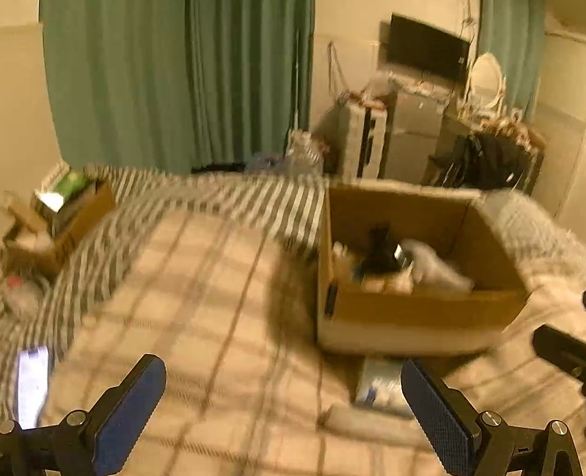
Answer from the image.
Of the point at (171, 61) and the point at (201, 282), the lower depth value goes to the point at (201, 282).
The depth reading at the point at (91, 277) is 11.6 inches.
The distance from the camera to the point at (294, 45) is 73.9 inches.
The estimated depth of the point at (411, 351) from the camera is 10.1 inches.
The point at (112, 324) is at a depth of 8.3 inches.
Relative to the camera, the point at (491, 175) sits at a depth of 47.5 inches.
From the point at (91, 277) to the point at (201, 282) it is 6.5 inches.
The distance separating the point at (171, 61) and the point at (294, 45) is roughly 37.1 inches.
